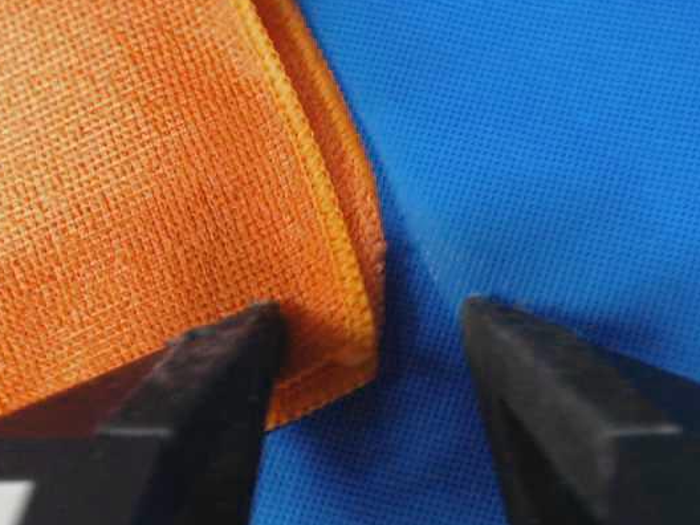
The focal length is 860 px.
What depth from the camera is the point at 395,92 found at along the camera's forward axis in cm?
17.0

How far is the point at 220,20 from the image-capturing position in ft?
0.53

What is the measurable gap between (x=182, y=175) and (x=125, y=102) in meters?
0.02

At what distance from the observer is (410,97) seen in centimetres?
16.9

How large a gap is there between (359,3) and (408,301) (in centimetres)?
6.0

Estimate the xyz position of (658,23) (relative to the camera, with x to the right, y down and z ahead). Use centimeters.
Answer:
(6.0, -4.6, 16.8)

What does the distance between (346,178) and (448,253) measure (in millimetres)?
24

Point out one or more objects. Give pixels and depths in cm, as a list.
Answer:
- towel (126, 163): 17.2 cm

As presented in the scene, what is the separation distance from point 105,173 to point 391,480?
0.08m

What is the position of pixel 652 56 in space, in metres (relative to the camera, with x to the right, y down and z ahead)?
(0.058, -0.040, 0.167)

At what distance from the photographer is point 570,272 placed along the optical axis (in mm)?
161

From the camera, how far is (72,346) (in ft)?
0.56

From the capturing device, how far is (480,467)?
15.8cm

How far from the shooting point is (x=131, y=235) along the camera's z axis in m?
0.17

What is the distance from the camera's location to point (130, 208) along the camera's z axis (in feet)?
0.56
